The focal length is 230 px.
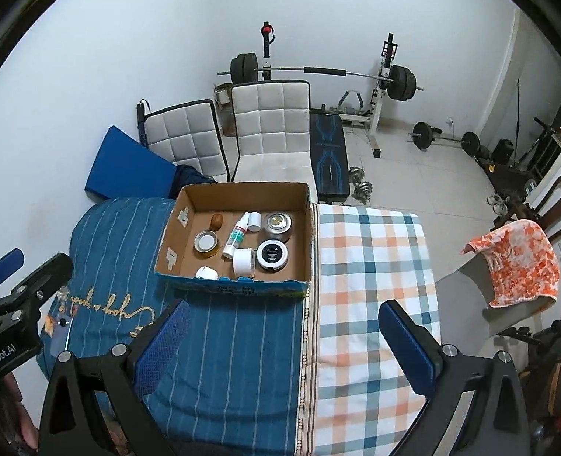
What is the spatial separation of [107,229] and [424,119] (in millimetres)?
2837

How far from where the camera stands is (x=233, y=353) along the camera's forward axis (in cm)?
43.8

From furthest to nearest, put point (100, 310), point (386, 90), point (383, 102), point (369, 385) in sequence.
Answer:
point (383, 102)
point (386, 90)
point (100, 310)
point (369, 385)

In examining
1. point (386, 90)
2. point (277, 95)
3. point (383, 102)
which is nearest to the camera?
point (277, 95)

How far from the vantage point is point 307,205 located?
1.813 ft

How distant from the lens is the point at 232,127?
6.723ft

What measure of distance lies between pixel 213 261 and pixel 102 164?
643mm

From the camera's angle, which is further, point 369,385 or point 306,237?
point 306,237

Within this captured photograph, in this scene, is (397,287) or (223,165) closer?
(397,287)

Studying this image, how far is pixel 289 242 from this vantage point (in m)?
0.58

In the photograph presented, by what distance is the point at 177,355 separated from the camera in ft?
1.41

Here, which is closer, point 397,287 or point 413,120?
point 397,287

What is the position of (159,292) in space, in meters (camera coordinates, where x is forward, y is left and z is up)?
(0.515, 0.317, -0.166)

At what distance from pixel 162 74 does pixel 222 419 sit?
1.52 meters

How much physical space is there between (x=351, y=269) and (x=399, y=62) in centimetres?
211.6

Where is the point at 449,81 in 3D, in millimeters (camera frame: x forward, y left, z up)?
(1455, -1713, 1520)

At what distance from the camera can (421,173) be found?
69.03 inches

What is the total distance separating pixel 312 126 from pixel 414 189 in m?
1.00

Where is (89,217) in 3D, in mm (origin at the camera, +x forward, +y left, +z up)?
(597, 684, 44)

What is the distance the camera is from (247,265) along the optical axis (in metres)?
0.49

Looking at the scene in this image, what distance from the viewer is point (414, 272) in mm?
512

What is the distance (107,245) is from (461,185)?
261.9cm

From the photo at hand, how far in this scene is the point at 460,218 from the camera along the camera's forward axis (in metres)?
1.46
